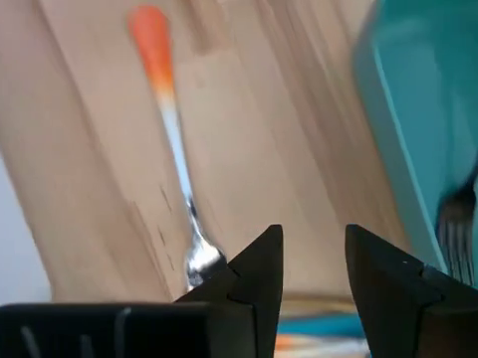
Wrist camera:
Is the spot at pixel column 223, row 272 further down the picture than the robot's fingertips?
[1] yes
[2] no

1

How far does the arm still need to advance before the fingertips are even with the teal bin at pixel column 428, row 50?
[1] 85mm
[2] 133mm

2

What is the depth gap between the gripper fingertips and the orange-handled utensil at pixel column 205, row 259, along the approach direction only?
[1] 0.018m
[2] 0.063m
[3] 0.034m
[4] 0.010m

2

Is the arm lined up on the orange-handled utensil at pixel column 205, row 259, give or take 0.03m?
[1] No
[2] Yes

1

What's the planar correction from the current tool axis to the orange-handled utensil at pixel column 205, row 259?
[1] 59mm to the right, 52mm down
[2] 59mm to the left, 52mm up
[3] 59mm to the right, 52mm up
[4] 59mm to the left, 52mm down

4

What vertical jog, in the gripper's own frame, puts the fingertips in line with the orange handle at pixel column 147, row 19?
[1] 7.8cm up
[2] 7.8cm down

1

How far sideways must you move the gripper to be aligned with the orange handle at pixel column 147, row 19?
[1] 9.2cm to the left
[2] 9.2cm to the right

1

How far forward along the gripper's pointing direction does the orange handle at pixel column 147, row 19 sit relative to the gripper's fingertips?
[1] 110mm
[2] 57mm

1

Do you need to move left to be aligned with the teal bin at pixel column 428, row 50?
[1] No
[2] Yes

1

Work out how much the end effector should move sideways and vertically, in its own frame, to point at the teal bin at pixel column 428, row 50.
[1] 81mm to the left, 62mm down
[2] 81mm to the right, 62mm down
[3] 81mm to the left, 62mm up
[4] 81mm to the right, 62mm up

4

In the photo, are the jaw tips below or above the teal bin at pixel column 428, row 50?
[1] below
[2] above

1

